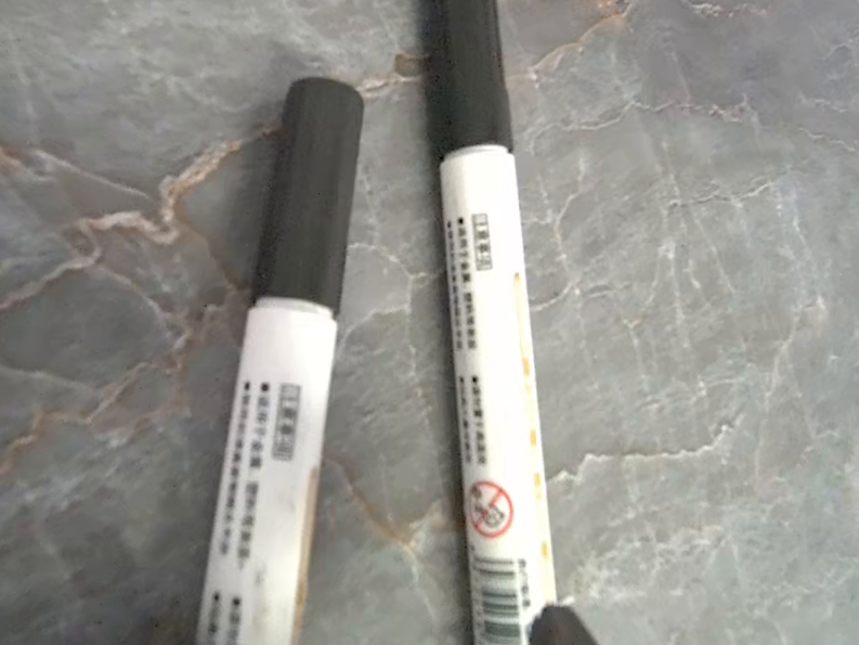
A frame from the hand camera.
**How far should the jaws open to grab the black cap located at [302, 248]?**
I'd estimate 13 mm.

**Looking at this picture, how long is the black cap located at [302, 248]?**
That's around 34 mm.

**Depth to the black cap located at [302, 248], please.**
It's roughly 111 mm from the lens.

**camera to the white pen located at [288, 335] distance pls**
106 mm from the camera.

